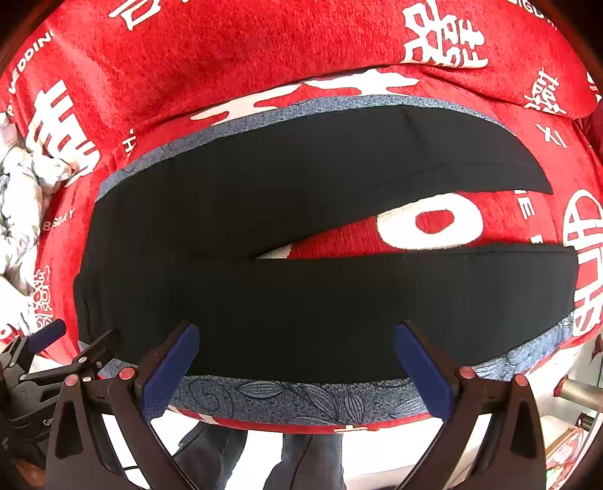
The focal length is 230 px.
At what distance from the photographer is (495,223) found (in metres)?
0.163

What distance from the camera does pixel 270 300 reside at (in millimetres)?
181

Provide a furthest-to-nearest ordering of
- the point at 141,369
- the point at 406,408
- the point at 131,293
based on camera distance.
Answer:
the point at 131,293
the point at 406,408
the point at 141,369

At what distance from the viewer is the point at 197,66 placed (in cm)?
22.2

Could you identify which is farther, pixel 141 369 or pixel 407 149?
pixel 407 149

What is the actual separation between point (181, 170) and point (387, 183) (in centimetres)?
22.6

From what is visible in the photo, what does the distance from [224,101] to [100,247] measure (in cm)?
28.0

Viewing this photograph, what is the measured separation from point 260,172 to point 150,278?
15.9 cm

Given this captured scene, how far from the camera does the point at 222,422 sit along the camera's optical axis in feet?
0.656

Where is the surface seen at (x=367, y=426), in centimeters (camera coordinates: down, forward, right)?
(15.9, 16.2, 6.4)

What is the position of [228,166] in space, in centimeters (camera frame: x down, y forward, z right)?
(-9.1, 22.2, -7.2)

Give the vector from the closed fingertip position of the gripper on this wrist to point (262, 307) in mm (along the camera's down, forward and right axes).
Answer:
(7, 51, -29)

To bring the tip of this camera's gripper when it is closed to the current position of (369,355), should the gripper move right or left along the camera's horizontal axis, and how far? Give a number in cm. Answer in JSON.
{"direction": "right", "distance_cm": 5.4}

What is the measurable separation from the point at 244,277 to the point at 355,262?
0.091 meters

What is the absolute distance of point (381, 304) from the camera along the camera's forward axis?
0.164 meters

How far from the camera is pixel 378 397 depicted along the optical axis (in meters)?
0.155

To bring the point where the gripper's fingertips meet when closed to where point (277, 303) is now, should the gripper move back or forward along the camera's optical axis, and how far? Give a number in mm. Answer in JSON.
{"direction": "forward", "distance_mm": 50}

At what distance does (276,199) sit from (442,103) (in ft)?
0.787

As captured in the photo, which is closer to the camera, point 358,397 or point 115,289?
point 358,397

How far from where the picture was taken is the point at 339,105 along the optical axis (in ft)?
0.712

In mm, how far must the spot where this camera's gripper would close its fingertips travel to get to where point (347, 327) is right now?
55

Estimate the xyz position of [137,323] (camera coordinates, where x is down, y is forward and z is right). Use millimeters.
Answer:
(77, 201, -176)

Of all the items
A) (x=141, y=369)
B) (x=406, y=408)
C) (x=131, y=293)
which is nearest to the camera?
(x=141, y=369)

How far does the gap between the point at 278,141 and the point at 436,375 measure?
232 millimetres

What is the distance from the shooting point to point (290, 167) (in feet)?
0.678

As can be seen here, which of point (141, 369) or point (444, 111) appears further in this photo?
point (444, 111)

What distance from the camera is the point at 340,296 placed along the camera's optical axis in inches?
6.75
